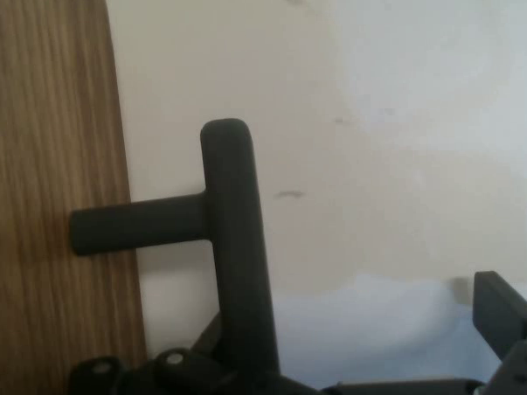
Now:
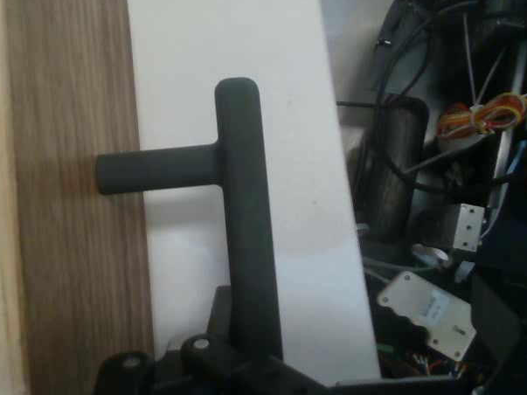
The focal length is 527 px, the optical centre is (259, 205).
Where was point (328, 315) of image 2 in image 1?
out of view
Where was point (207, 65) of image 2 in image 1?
out of view
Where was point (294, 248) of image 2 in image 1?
out of view
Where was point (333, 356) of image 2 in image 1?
out of view
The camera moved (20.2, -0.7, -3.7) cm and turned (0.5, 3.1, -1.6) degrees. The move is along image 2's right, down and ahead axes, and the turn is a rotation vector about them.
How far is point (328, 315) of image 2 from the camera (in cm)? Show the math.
In image 1: out of view, so can't triangulate
Depth by eye ≈ 23.5 cm
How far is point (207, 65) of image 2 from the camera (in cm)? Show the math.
In image 1: out of view, so can't triangulate
Depth by eye ≈ 24.4 cm
